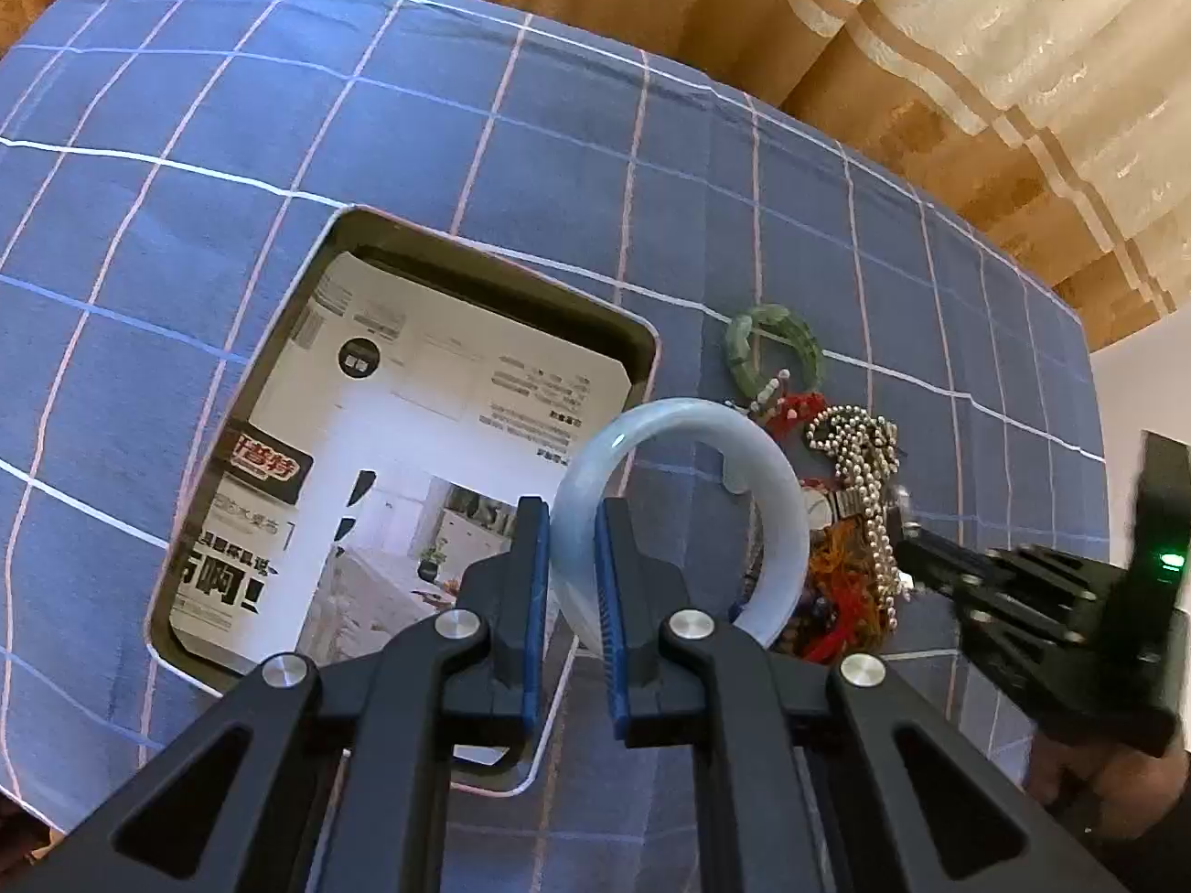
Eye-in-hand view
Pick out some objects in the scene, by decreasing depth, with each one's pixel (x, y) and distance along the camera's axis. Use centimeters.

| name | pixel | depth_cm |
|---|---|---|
| silver bead necklace | [861, 445] | 30.0 |
| red tassel | [848, 599] | 24.5 |

